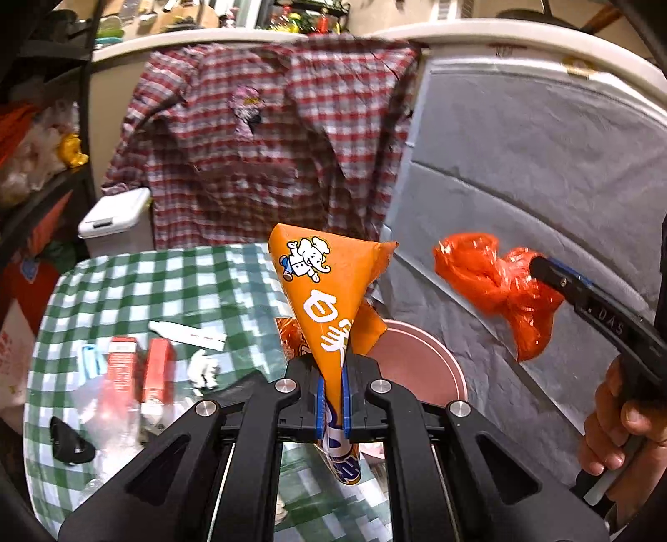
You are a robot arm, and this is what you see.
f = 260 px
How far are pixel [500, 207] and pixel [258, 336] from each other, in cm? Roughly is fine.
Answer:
39 centimeters
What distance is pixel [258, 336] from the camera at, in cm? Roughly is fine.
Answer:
33 centimeters
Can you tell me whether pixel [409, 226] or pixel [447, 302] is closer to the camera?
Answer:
Pixel [447, 302]
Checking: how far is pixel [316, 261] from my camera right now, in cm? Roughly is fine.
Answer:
10 centimeters
